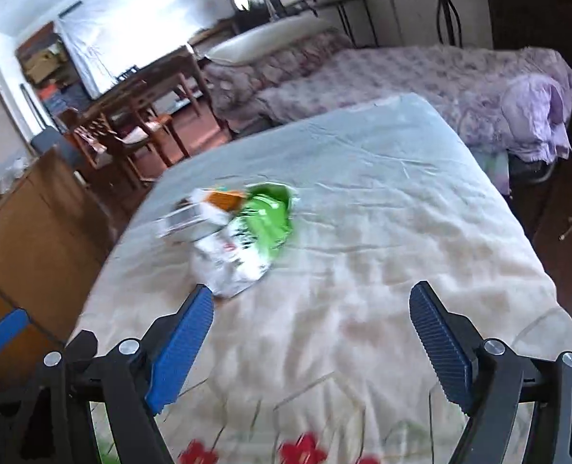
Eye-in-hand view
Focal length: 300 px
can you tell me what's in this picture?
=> a black two-fingered gripper is held over a pale cloth with red flowers near its edge, with a few shiny packets lying on it and wooden chairs and a purplish floral cover in the background.
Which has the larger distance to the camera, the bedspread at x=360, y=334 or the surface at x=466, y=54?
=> surface at x=466, y=54
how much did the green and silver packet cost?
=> i can't tell its price from the photo.
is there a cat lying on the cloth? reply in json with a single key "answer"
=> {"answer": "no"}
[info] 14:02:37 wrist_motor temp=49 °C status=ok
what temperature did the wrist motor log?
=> 49 °c
